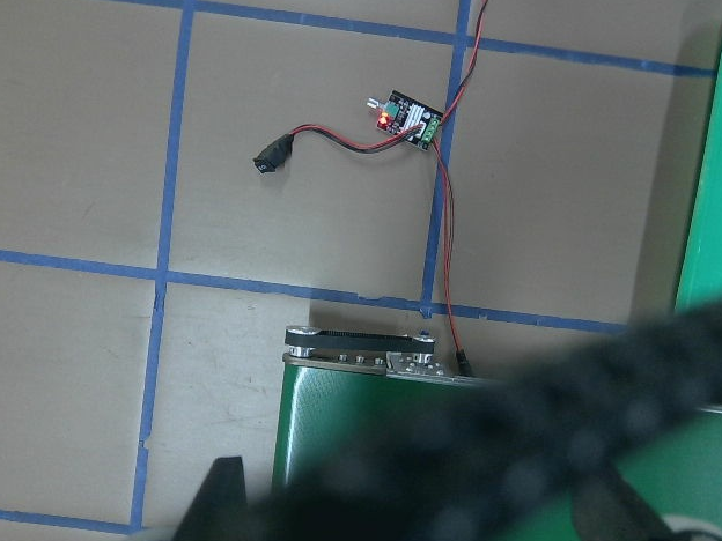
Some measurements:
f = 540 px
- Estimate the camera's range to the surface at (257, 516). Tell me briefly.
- The surface at (257, 516) appears at a camera distance of 12.8 cm.
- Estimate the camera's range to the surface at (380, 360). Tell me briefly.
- The surface at (380, 360) appears at a camera distance of 42.5 cm.
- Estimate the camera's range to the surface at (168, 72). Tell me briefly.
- The surface at (168, 72) appears at a camera distance of 46.9 cm.
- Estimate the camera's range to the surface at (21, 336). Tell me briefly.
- The surface at (21, 336) appears at a camera distance of 48.0 cm.
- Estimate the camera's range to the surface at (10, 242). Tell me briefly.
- The surface at (10, 242) appears at a camera distance of 47.5 cm.
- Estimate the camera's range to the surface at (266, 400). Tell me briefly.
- The surface at (266, 400) appears at a camera distance of 48.7 cm.
